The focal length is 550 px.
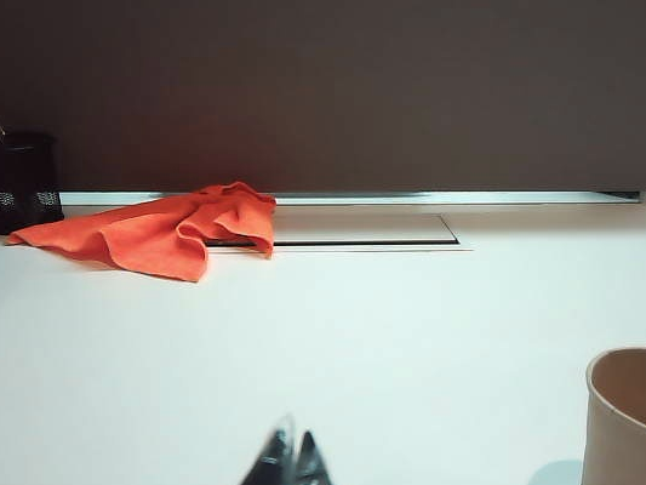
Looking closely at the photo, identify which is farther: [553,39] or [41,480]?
[553,39]

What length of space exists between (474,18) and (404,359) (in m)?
0.434

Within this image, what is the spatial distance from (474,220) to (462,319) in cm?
25.5

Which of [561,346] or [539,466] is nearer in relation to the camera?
[539,466]

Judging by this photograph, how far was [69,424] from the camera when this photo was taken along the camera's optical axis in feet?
1.186

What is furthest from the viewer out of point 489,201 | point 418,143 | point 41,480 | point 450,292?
point 489,201

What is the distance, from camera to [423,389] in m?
0.392

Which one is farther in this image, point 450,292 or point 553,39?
point 553,39

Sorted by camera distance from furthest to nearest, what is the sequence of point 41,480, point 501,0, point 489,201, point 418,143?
1. point 489,201
2. point 418,143
3. point 501,0
4. point 41,480

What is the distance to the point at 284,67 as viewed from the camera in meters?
0.656

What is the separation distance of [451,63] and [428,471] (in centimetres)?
49.9

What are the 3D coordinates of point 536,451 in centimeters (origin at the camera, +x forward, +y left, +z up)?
(33.9, -13.2, -12.9)

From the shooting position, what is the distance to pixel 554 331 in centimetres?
46.3

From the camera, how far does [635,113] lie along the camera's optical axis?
2.318 feet

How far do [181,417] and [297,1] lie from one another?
471mm

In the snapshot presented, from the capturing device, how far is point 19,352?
1.425 feet

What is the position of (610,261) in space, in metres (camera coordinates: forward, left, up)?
(0.594, -0.314, -0.021)

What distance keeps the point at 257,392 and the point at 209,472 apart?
0.074 meters

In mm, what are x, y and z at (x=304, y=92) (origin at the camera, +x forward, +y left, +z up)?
(670, 22, 183)

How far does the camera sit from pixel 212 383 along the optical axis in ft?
1.306

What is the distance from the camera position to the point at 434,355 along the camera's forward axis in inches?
16.94

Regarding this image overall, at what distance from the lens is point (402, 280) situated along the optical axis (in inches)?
21.51

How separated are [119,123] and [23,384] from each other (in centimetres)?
37.1
